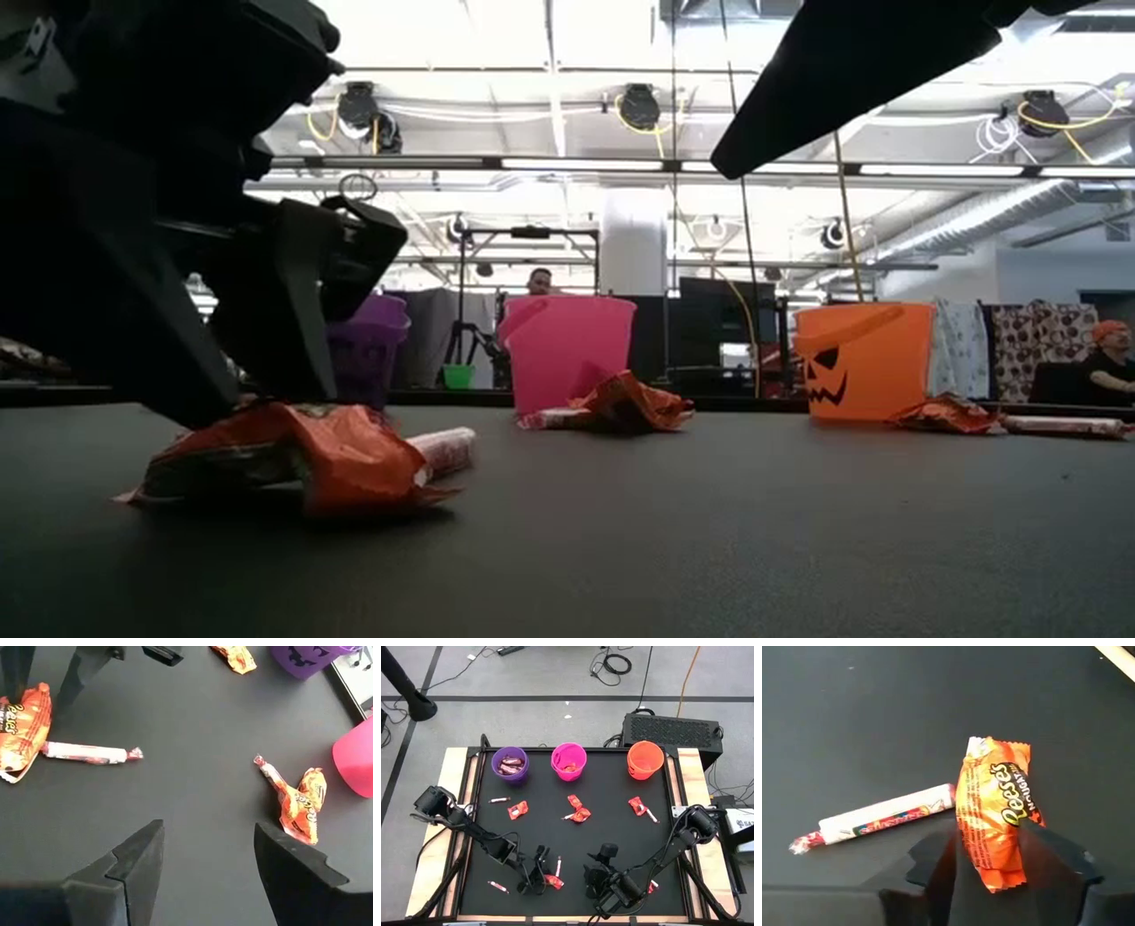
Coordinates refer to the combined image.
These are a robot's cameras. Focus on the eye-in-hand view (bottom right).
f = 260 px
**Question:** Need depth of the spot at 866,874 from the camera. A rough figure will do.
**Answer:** 123 millimetres.

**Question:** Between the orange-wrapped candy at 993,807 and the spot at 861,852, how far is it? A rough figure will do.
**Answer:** 68 millimetres.

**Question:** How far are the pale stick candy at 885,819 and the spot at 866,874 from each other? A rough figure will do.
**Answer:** 27 millimetres.

